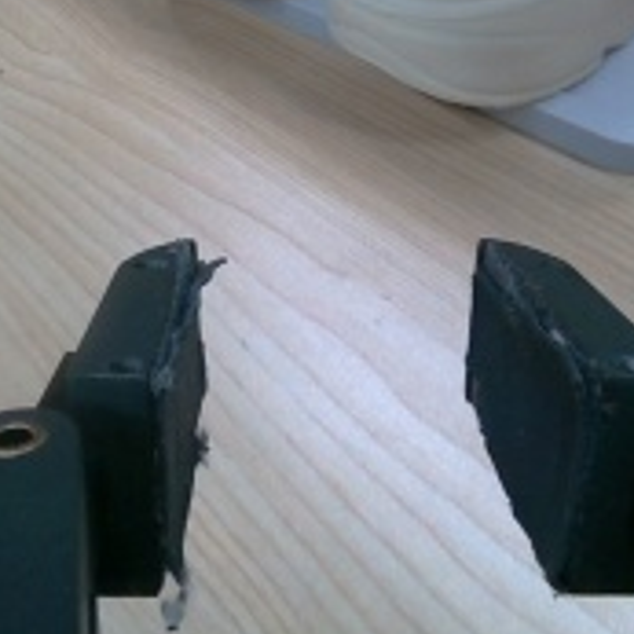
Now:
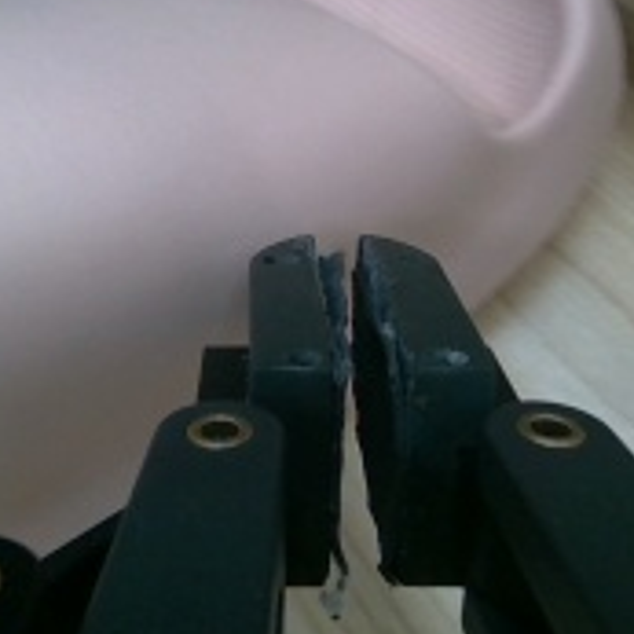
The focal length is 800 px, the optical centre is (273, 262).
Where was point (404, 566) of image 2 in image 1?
on the gripper
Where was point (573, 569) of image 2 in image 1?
on the gripper
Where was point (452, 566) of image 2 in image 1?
on the gripper
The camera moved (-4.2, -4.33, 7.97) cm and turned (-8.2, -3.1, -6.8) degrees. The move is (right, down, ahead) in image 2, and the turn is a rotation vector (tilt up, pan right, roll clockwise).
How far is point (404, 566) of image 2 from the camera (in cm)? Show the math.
Same point in image 1: it moves with the camera, so can't triangulate
Depth by eye ~ 8.0 cm
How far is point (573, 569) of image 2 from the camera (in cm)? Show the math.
Same point in image 1: it moves with the camera, so can't triangulate
Depth by eye ~ 5.5 cm
